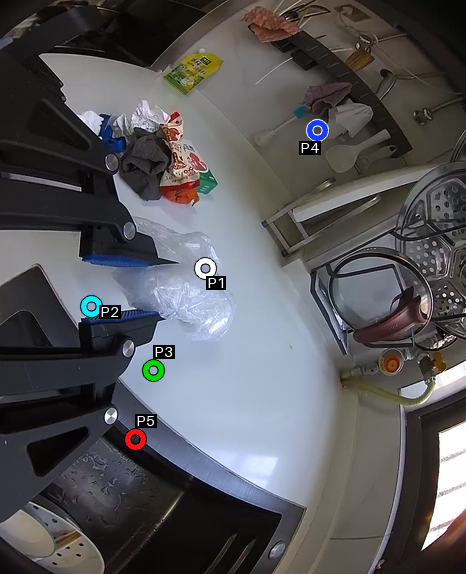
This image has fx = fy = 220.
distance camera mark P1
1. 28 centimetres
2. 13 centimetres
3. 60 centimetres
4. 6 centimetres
2
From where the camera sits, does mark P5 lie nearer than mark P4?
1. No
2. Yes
2
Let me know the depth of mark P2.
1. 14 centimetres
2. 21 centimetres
1
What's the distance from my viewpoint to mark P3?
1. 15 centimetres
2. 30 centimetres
1
